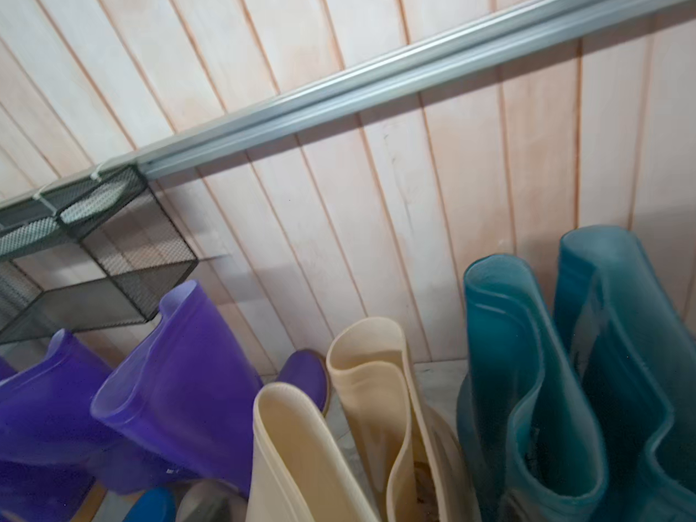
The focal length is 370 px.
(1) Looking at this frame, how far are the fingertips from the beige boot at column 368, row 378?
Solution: Measured at the fingertips, my distance to the beige boot at column 368, row 378 is 16 centimeters.
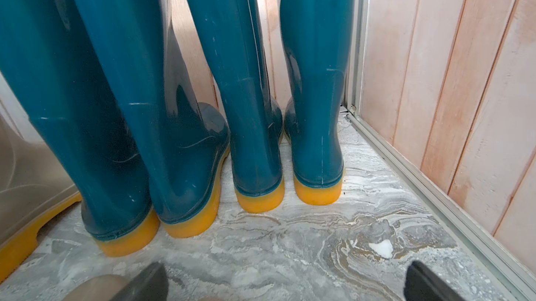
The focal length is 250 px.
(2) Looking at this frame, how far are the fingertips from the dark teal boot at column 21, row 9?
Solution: Measured at the fingertips, my distance to the dark teal boot at column 21, row 9 is 19 centimeters.
